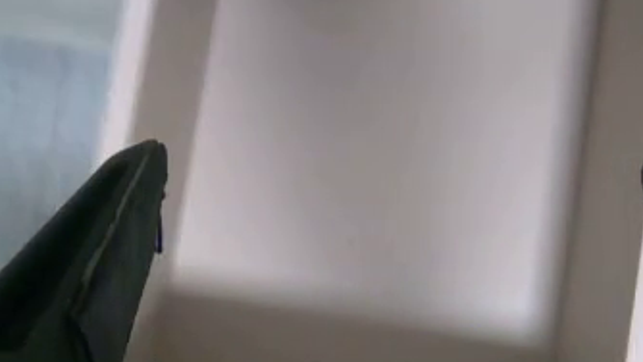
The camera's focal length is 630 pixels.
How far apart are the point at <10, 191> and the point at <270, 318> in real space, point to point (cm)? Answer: About 63.0 centimeters apart.
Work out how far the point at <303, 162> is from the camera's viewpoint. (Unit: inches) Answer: Maybe 21.5 inches.
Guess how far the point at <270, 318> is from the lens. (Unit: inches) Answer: That's 21.2 inches.
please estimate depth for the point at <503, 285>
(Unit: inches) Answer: About 20.7 inches from the camera.
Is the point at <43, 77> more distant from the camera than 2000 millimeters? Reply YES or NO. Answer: NO
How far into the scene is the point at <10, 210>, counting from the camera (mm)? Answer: Roughly 985 millimeters.
